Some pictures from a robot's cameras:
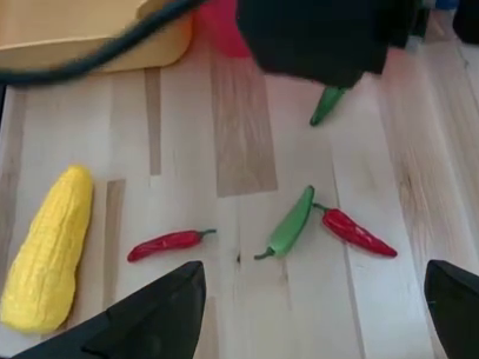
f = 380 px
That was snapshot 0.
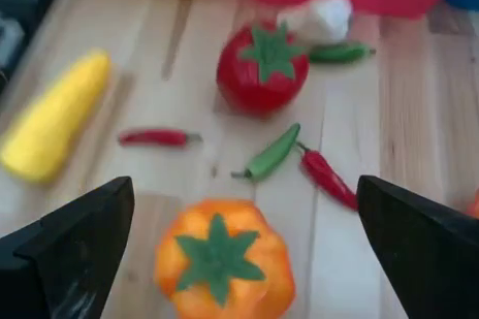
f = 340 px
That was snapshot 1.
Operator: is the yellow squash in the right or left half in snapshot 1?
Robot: left
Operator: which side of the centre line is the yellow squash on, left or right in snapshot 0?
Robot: left
